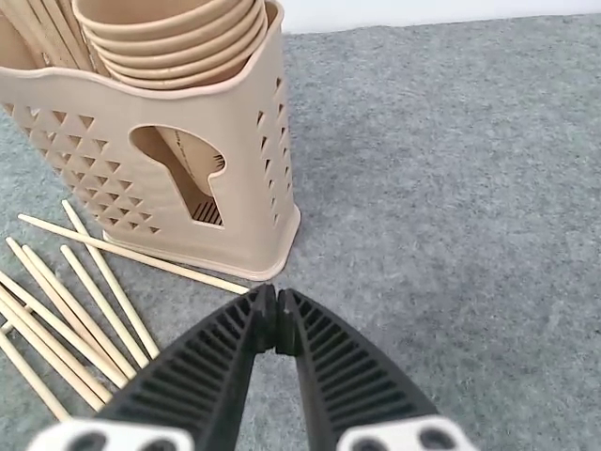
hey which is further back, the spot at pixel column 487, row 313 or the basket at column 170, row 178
The spot at pixel column 487, row 313.
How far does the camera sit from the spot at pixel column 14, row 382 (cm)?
26.0 centimeters.
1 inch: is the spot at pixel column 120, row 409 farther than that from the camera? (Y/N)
Y.
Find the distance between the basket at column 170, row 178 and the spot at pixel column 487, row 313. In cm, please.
21.1 centimeters.
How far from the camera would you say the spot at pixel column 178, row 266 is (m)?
0.301 meters.
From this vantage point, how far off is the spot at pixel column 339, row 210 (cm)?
32.7 centimeters.
